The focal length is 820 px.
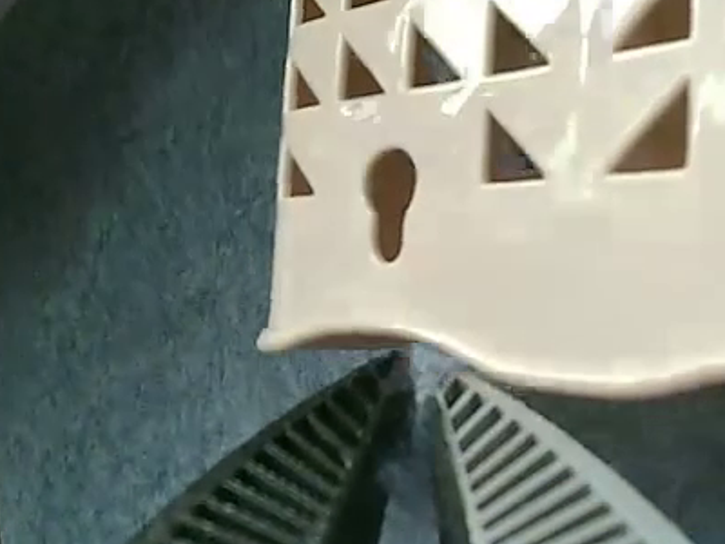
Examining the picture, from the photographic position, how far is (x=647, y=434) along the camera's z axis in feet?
0.62

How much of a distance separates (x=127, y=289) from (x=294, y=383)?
0.13m

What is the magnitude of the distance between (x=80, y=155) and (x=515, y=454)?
0.35 m

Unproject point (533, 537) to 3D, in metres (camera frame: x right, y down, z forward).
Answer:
(0.019, 0.029, 0.090)

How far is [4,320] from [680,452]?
407 millimetres

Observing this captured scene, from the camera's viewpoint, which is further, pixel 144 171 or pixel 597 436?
pixel 144 171

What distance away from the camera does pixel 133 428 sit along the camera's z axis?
1.228ft

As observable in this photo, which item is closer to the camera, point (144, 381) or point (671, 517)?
point (671, 517)

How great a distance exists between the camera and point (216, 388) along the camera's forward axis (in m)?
0.33

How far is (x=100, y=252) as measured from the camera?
0.40m

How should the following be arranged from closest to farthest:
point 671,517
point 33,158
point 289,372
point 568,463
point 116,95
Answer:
point 568,463 → point 671,517 → point 289,372 → point 116,95 → point 33,158

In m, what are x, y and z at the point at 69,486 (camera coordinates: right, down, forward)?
(-0.141, 0.104, 0.419)

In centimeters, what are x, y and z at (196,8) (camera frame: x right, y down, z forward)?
(-6.6, -10.6, 33.3)

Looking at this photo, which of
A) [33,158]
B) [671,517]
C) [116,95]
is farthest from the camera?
[33,158]

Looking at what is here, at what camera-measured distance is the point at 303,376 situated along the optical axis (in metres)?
0.28

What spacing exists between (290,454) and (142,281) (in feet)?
0.91

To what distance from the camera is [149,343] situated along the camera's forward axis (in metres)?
0.36

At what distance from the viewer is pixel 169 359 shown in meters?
0.35

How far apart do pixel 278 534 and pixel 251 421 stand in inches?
8.59

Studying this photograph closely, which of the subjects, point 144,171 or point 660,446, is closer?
point 660,446

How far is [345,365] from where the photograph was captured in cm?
26.8

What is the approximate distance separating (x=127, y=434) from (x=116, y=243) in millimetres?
85

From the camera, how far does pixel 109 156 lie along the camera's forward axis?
38.9cm
